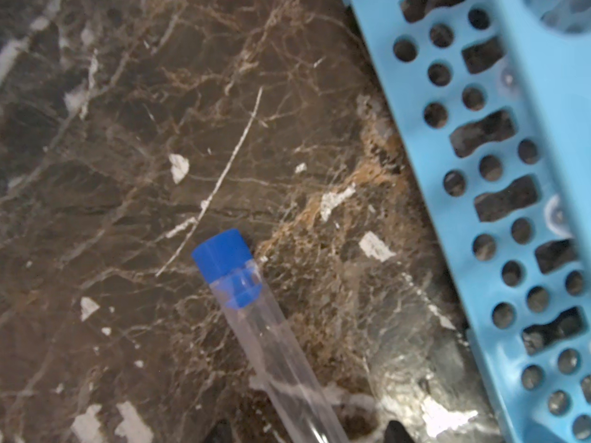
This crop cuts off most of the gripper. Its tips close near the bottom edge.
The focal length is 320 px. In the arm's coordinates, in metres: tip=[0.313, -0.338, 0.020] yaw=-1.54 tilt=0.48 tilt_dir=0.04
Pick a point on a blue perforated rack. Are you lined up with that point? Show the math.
Blue perforated rack: pixel (577, 194)
Going straight down, the gripper lands at: (304, 424)
Offset right in the image ≈ 0.040 m
Offset up in the image ≈ 0.058 m
Image right, in the arm's axes = (cos(yaw), sin(yaw)) = (cos(-1.54), sin(-1.54)) = (0.031, -1.000)
Image up, in the arm's axes = (-sin(yaw), cos(yaw)) = (1.000, 0.031)
Move = offset right · image right + offset up · image up = 0.040 · (0.031, -1.000) + 0.058 · (1.000, 0.031) = (0.059, -0.038) m
Target = tip + move = (0.313, -0.338) + (0.059, -0.038) = (0.372, -0.376) m
Length of the move = √(0.059² + (-0.038)²) = 0.070 m
Lined up (within 0.02 m)? 0.070 ≥ 0.02, so no
